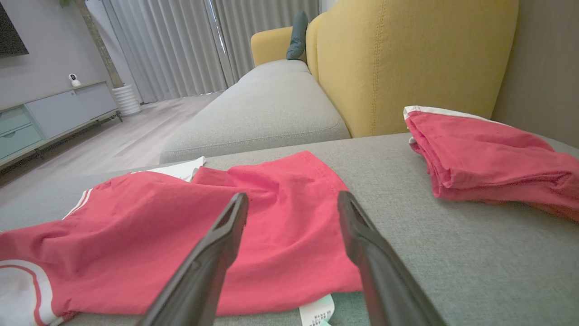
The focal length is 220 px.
Of the spot at pixel column 155, row 99 and the spot at pixel column 285, row 188, the camera is closer to the spot at pixel column 285, row 188.
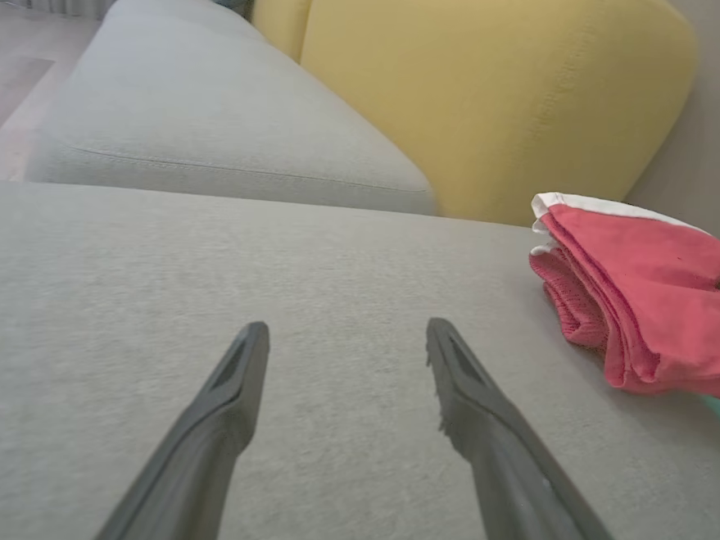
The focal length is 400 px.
Of the spot at pixel column 586, row 376 and the spot at pixel column 551, row 127, the camera is closer to the spot at pixel column 586, row 376.
